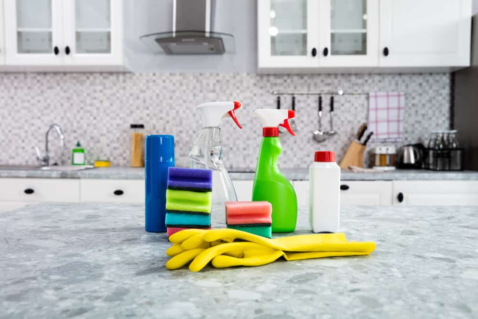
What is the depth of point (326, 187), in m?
0.91
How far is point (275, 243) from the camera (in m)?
0.70
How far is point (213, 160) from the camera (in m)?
0.92
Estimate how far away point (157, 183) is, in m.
0.93
